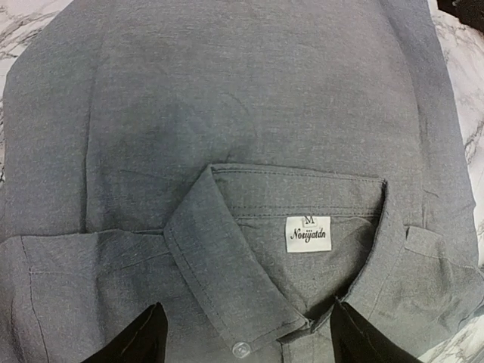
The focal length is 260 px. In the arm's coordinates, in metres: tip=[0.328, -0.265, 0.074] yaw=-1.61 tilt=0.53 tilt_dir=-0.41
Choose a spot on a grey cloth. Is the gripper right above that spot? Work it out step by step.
Grey cloth: pixel (175, 126)
Where the gripper would land: (231, 282)
Error right in the image ≈ -0.032 m
Error up in the image ≈ 0.095 m
Image right, in the arm's axes = (cos(yaw), sin(yaw)) = (cos(-1.61), sin(-1.61)) = (-0.039, -0.999)
Image up, in the arm's axes = (-sin(yaw), cos(yaw)) = (0.999, -0.039)
Move = error right · image right + error up · image up = -0.032 · (-0.039, -0.999) + 0.095 · (0.999, -0.039) = (0.096, 0.028) m
Goal = tip + move = (0.328, -0.265) + (0.096, 0.028) = (0.424, -0.237) m
Distance to move = √(0.096² + 0.028²) = 0.100 m
Lined up (within 0.02 m)? 0.100 ≥ 0.02, so no
